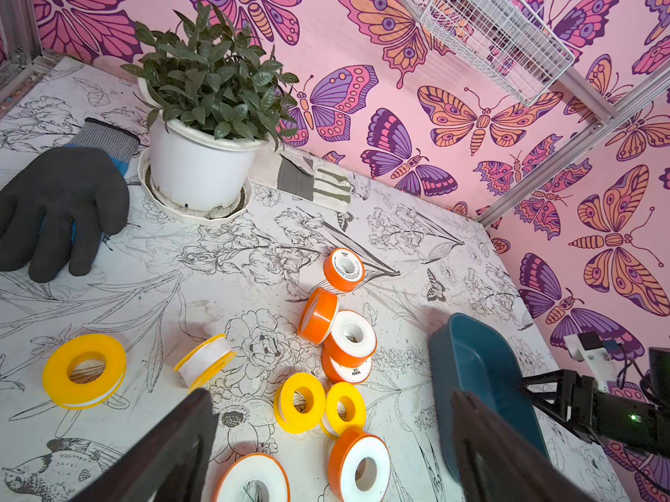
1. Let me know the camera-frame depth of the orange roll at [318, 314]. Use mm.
It's roughly 368 millimeters from the lens.
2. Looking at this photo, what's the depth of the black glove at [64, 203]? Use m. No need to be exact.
Depth: 0.32 meters.
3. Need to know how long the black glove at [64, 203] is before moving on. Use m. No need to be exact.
Best guess, 0.24 meters.
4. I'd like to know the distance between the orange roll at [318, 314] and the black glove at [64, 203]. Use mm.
318 millimeters or so.
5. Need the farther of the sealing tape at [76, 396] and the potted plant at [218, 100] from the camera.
The potted plant is the farther one.
